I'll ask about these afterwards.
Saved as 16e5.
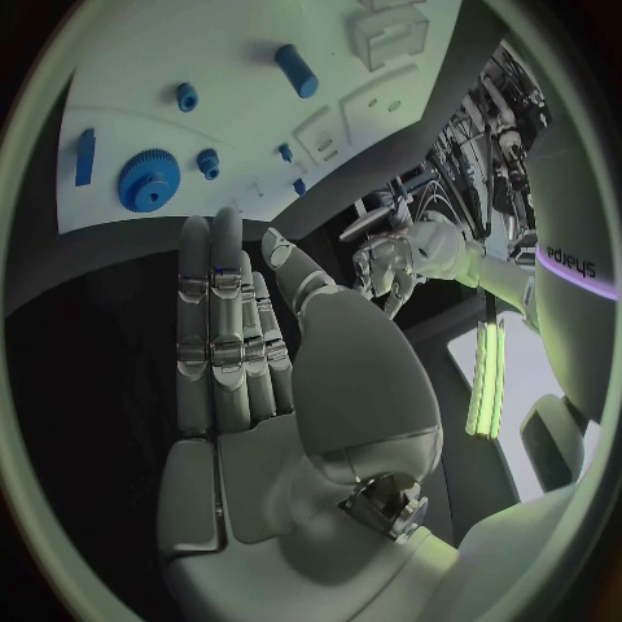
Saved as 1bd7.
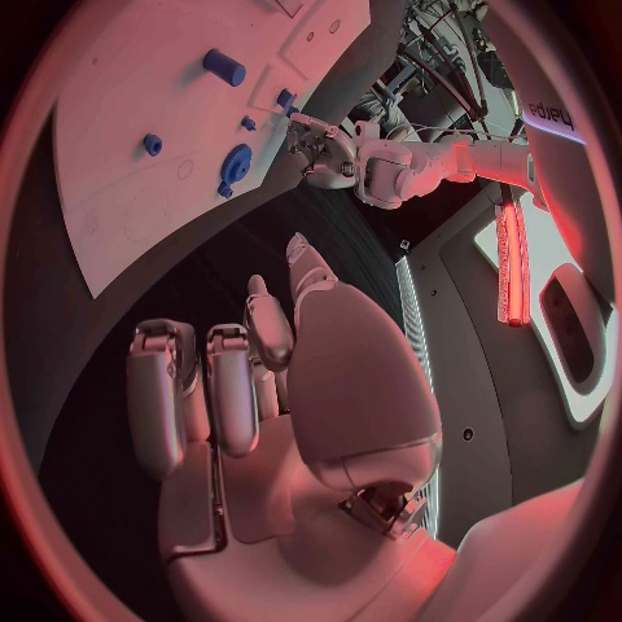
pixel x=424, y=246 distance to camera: 2291 millimeters
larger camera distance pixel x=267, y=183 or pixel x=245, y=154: pixel x=267, y=183
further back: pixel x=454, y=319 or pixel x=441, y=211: pixel x=441, y=211
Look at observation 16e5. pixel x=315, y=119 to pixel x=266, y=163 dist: 81 millimeters
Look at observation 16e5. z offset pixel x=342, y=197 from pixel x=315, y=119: 368 millimeters
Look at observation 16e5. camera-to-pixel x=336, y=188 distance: 418 millimeters
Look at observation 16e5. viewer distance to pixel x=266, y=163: 202 millimeters
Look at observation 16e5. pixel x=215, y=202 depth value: 213 millimeters
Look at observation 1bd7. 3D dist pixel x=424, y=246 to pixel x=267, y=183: 2739 millimeters
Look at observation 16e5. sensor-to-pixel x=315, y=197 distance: 415 millimeters
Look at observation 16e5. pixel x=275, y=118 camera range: 138 millimeters
